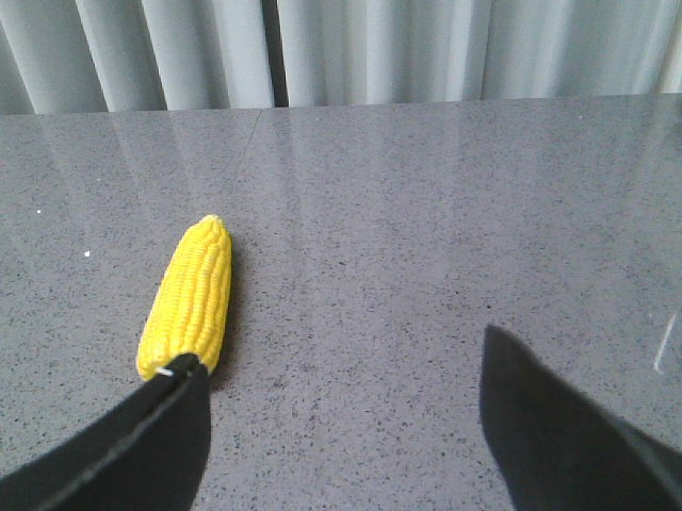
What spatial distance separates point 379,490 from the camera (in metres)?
0.287

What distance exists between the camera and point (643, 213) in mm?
490

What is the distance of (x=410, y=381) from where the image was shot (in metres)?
0.345

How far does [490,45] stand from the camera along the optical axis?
721mm

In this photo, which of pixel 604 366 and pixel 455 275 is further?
pixel 455 275

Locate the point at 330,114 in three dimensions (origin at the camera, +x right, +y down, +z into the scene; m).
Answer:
(-0.009, -0.175, 0.714)

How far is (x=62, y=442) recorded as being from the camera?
0.320 m

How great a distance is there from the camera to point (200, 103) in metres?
0.767

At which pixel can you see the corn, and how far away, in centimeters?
(190, 299), 35.2 centimeters

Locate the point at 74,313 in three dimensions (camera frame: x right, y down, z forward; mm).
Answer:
(-205, 55, 411)

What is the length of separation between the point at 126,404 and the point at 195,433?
20 millimetres

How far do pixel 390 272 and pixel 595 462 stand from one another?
1.203 feet

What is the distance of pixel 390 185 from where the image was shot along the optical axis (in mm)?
553

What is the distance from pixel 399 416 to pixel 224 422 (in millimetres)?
108

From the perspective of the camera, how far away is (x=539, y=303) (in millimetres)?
399

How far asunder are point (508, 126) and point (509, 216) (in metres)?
0.209

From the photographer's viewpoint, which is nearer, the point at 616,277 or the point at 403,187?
the point at 616,277

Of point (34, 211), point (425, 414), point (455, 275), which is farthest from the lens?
point (34, 211)
